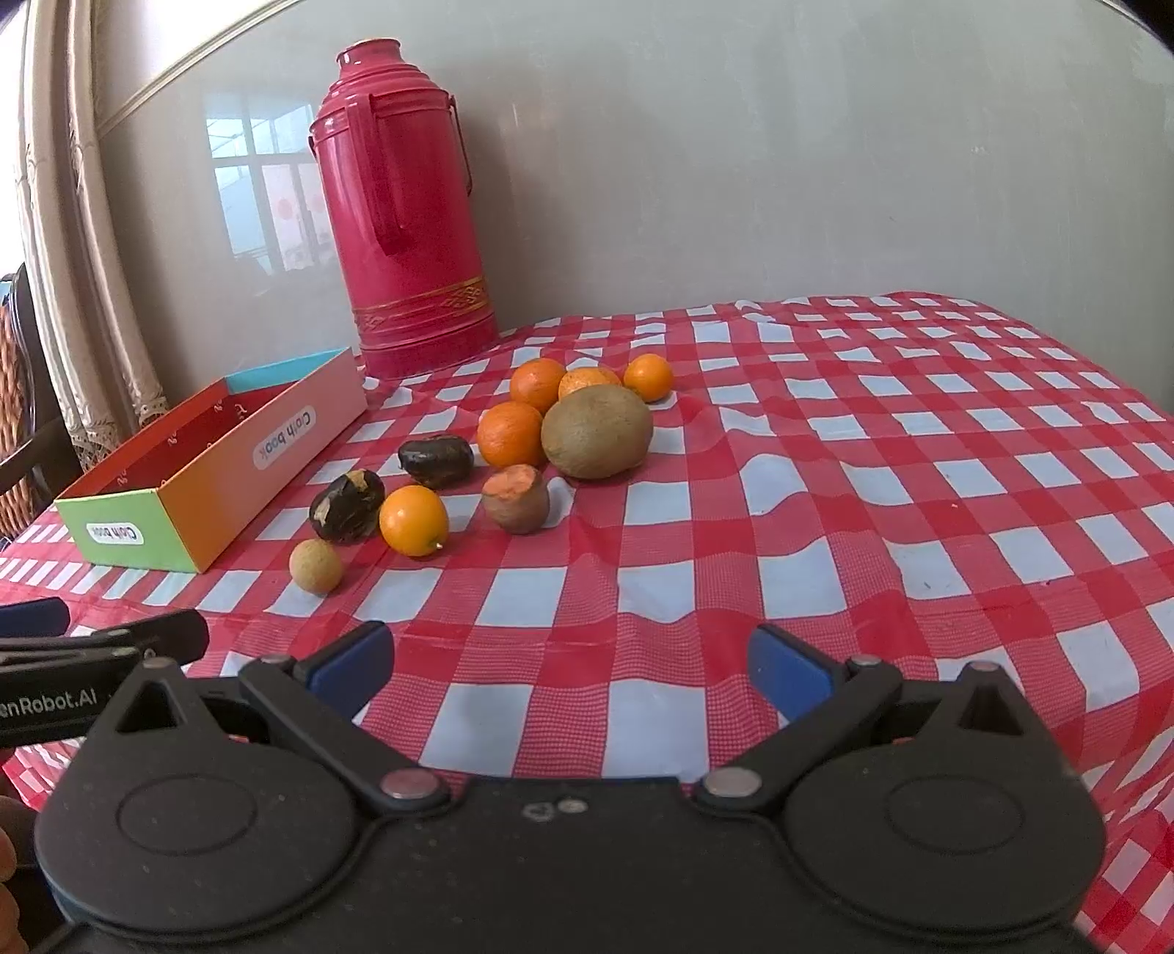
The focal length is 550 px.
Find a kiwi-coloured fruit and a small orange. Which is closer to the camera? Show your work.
Kiwi-coloured fruit: pixel (596, 432), depth ≈ 26.0 cm
Small orange: pixel (413, 518), depth ≈ 23.3 cm
Compare the depths: 23.3 < 26.0
Closer to the camera: small orange
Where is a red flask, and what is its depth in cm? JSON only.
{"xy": [385, 133], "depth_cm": 38.7}
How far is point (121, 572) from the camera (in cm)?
27.6
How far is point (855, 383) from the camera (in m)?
0.335
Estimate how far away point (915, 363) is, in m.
0.352
